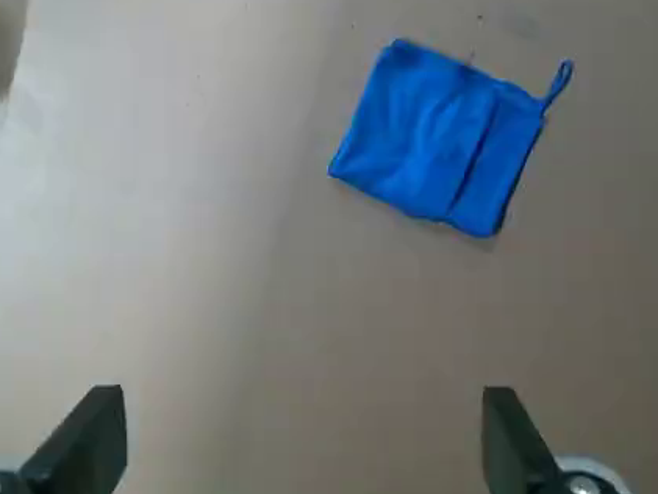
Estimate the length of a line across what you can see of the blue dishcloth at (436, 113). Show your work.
True size ≈ 16.9 cm
Endpoints: (368, 82), (528, 155)
Apparent size = √((528 − 368)² + (155 − 82)²) = 176 px
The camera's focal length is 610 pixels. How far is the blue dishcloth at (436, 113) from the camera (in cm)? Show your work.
Depth = focal length × true size / apparent size = 610 × 16.9 / 176 = 58.6 cm
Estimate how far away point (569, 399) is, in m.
0.620
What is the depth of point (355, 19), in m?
0.578
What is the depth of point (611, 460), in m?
0.627
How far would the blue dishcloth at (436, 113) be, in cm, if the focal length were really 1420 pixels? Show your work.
Depth = focal length × true size / apparent size = 1420 × 16.9 / 176 = 136.4 cm
